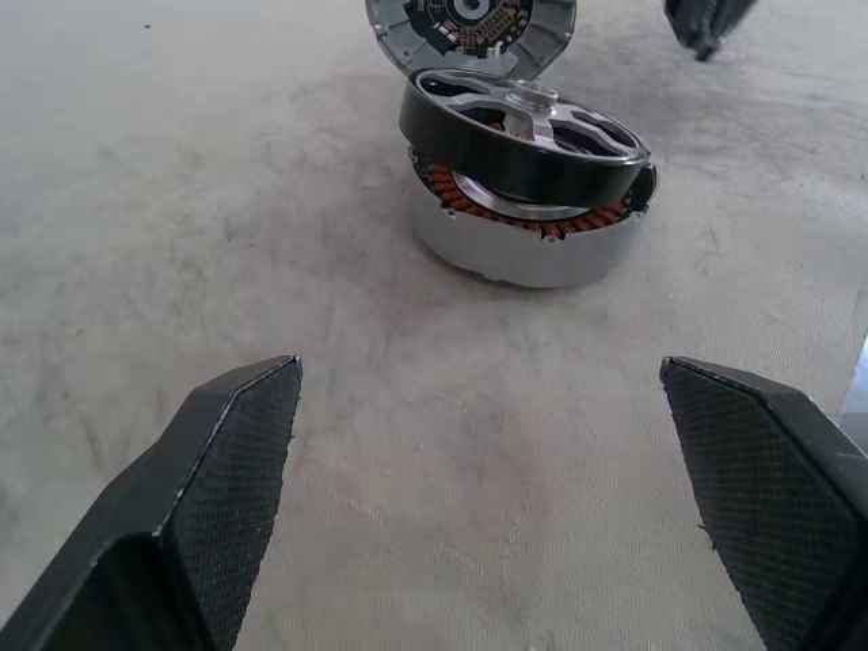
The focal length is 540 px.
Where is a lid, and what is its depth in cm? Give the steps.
Pixel: (510, 40)
Edges: (379, 40), (568, 40)
Apparent size = 568 - 379 = 189 px
Real size ≈ 7.7 cm
Depth = focal length * real size / apparent size = 540 * 7.7 / 189 = 22.0 cm
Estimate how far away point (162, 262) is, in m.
0.189
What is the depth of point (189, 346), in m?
0.167
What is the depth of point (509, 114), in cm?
18.4
